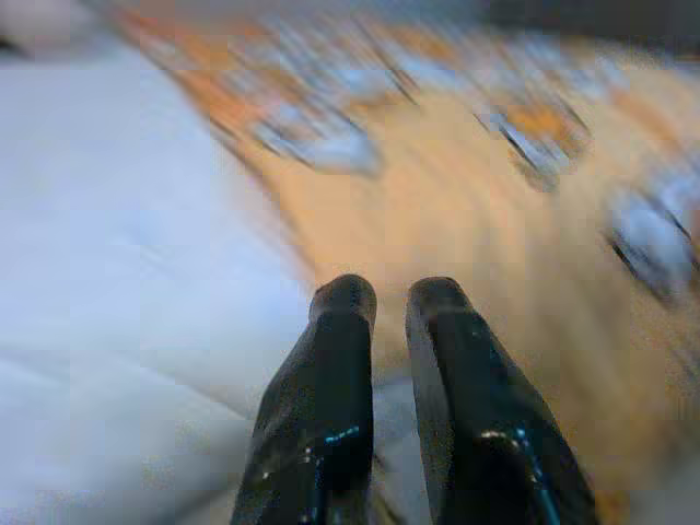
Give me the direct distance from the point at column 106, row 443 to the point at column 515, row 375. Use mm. Around 289 millimeters
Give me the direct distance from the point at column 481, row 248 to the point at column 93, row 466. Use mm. Around 315 millimeters
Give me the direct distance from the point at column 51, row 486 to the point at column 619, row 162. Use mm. Around 572 millimeters
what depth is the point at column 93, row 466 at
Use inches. Around 10.6 inches
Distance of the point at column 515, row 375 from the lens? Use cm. Around 6.6 centimeters
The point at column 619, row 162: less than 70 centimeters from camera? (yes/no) Yes
